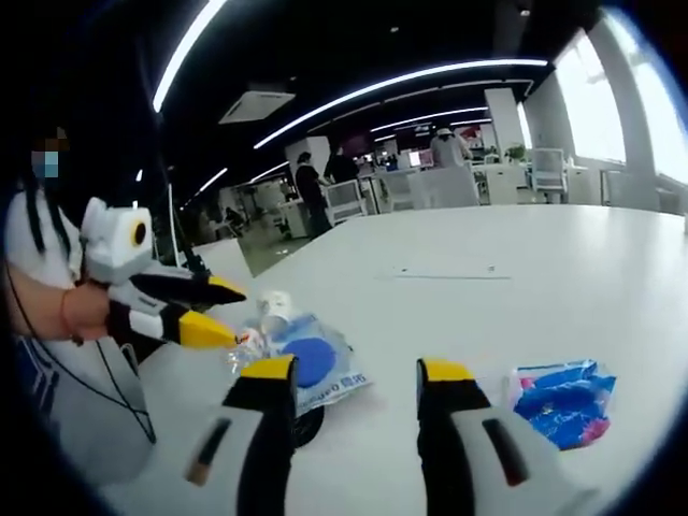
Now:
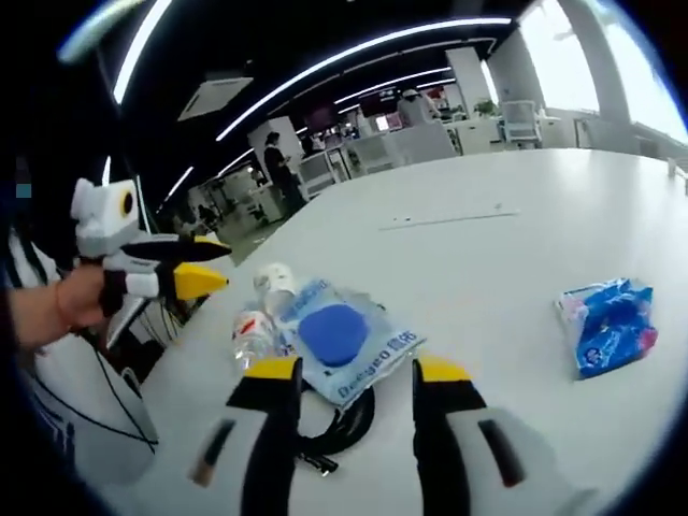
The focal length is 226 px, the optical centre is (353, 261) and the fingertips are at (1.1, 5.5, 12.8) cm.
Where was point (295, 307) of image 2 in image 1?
[285, 332]
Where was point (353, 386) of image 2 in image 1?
[305, 405]
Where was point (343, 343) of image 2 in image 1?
[311, 370]
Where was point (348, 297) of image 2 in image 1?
[328, 334]
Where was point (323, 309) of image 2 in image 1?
[305, 338]
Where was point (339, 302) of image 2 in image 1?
[319, 336]
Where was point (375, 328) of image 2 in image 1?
[339, 365]
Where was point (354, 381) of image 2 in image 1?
[307, 401]
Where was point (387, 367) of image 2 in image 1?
[334, 397]
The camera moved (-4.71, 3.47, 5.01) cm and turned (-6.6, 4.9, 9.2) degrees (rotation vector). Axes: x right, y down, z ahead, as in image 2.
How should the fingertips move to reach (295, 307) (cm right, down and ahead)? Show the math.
Match in image 1: (285, 332)
Lens distortion: too large to triangulate
Estimated depth: about 32.8 cm
Right of the camera: about -8.8 cm
Down from the camera: about 7.0 cm
Offset = (right, down, depth) - fingertips = (-8.8, 7.0, 32.8) - (1.1, 5.5, 12.8) = (-9.9, 1.5, 20.0) cm
Between the fingers? no
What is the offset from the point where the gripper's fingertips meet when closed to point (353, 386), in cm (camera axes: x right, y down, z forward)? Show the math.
Match in image 1: (305, 405)
Lens distortion: too large to triangulate
Estimated depth: about 17.1 cm
Right of the camera: about 0.0 cm
Down from the camera: about 10.6 cm
Offset = (right, down, depth) - fingertips = (0.0, 10.6, 17.1) - (1.1, 5.5, 12.8) = (-1.1, 5.1, 4.3) cm
Between the fingers? no
